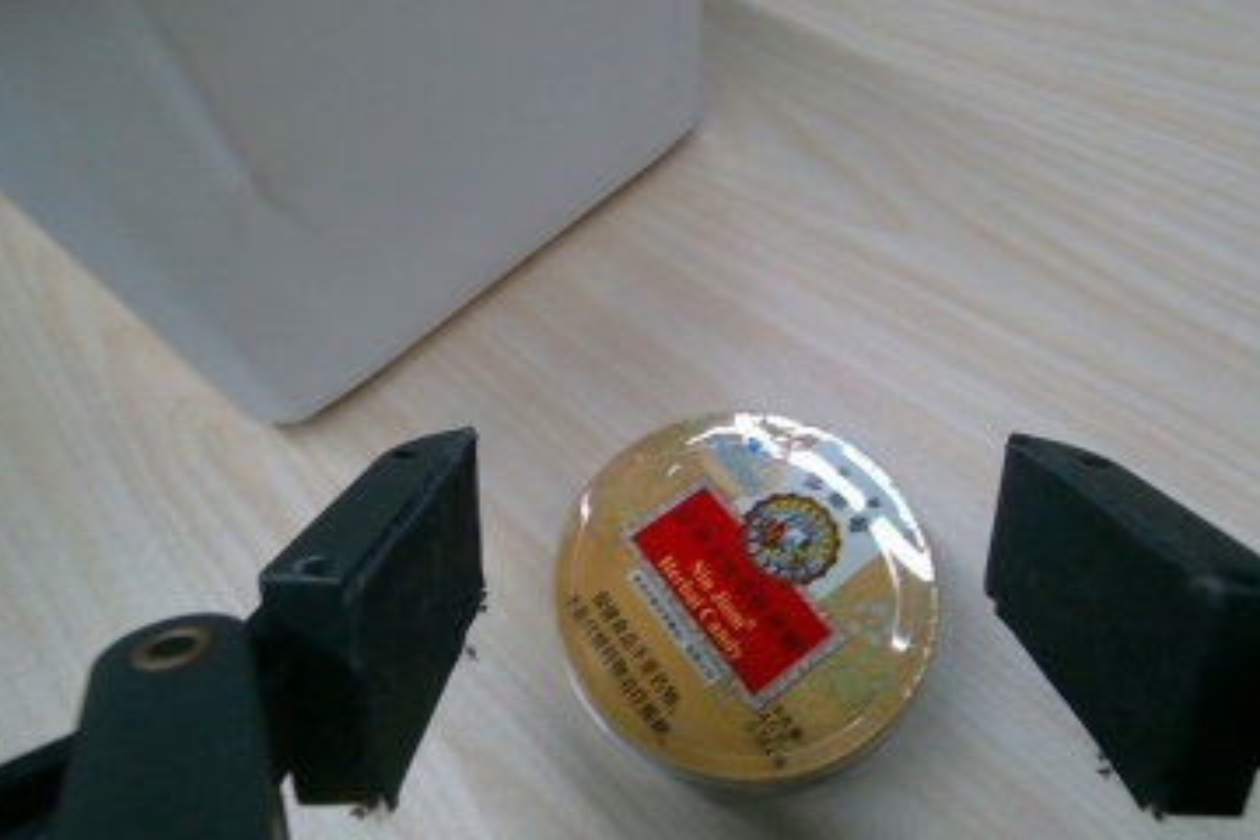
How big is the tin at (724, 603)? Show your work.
Physical size ≈ 6.6 cm
Opposite edges: (558, 603), (936, 603)
Size in pixels = 936 − 558 = 378 px
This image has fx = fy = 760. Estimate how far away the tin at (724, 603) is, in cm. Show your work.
Distance from the camera = focal length × physical size / size in pixels = 760 × 6.6 / 378 = 13.3 cm
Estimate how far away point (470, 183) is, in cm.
17.9
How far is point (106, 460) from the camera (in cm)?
18.9
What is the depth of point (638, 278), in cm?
20.9
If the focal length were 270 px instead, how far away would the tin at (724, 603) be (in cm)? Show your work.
Distance from the camera = focal length × physical size / size in pixels = 270 × 6.6 / 378 = 4.7 cm
